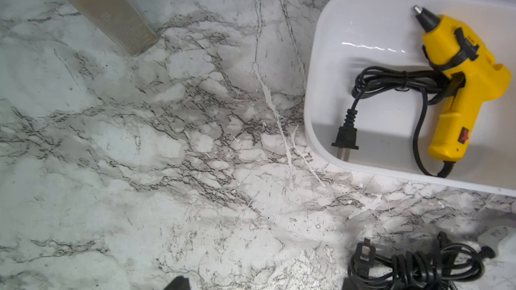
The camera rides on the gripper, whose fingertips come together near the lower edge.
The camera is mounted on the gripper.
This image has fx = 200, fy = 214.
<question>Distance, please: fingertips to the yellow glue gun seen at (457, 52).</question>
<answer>271mm</answer>
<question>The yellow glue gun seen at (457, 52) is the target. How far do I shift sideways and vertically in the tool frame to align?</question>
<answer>193mm to the right, 96mm up</answer>
